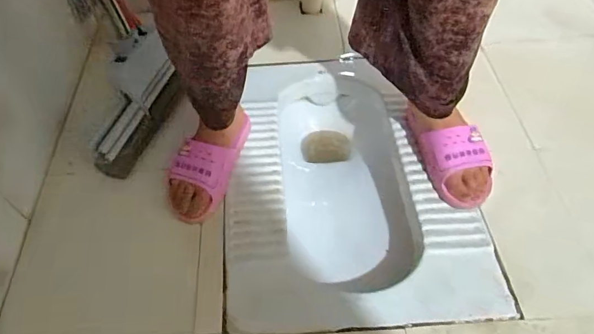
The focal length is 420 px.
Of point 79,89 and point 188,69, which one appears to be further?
point 79,89

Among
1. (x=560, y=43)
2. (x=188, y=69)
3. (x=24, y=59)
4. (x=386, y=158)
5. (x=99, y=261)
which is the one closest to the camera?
(x=188, y=69)

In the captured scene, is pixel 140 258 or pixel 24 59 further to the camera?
pixel 140 258

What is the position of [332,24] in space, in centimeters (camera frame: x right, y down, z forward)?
(7.8, -32.8, 98.4)

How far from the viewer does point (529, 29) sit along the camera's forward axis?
1049 millimetres

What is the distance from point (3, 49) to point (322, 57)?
0.626 meters

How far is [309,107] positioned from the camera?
3.262 ft

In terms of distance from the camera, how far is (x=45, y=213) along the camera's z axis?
28.17 inches

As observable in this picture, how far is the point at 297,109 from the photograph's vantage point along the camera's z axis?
99.6 centimetres

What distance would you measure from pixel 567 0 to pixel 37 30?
1118 mm

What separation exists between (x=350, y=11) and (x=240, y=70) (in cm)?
50.0

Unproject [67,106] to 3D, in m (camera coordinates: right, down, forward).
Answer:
(-0.436, -0.115, 0.766)

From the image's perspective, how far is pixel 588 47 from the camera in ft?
3.146

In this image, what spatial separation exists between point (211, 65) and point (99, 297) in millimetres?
475

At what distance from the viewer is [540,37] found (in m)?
1.032

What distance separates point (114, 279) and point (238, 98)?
1.363 ft

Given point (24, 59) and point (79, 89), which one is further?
point (79, 89)

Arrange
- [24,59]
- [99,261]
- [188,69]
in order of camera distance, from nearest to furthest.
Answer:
[188,69] → [24,59] → [99,261]

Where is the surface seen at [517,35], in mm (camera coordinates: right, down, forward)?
(526, -316, 1063)

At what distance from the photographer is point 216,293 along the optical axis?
621 millimetres

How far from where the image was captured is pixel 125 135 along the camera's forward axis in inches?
28.06

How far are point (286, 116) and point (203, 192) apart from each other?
0.375 metres

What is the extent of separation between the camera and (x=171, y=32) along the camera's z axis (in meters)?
0.547
